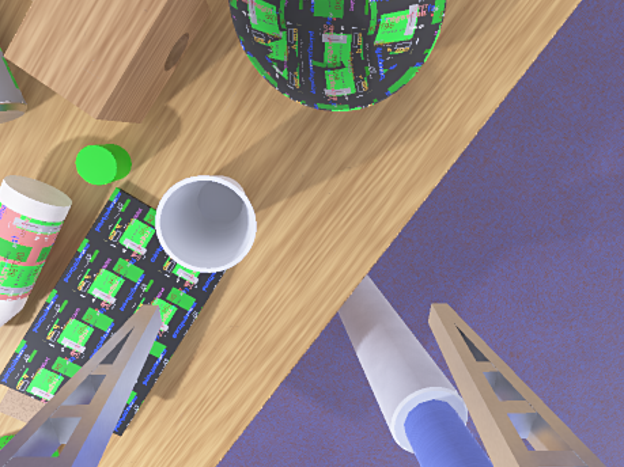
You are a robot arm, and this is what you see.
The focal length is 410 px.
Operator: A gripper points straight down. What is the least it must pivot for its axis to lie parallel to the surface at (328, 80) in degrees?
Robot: 40 deg.
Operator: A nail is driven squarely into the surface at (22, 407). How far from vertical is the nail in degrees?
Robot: 0 deg.
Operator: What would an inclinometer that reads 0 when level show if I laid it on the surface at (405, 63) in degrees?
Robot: 57 deg.
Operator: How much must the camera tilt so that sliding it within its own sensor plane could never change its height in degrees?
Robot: 15 deg.
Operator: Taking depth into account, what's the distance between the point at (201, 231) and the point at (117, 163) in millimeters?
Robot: 85 mm.
